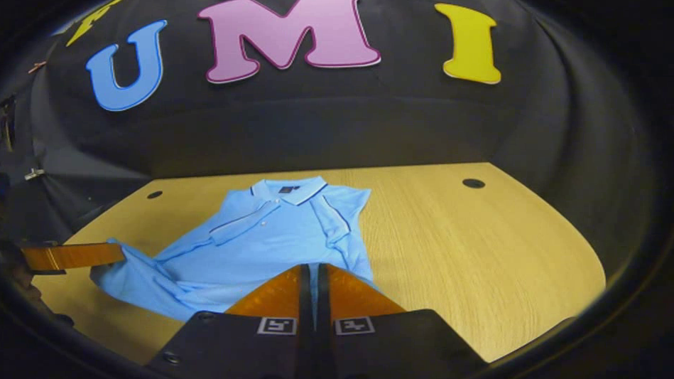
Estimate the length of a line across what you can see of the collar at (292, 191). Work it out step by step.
Actual size ≈ 16.5 cm
Edges: (252, 194), (320, 190)
Size in pixels = √((320 − 252)² + (194 − 190)²) = 68 px
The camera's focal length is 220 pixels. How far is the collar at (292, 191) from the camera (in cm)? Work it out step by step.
Distance from the camera = focal length × actual size ÷ size in pixels = 220 × 16.5 ÷ 68 = 53.4 cm
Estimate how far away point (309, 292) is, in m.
0.103
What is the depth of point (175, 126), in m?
0.517
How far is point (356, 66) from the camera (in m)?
0.390
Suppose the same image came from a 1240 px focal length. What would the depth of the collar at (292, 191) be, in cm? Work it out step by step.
Distance from the camera = focal length × actual size ÷ size in pixels = 1240 × 16.5 ÷ 68 = 300.9 cm
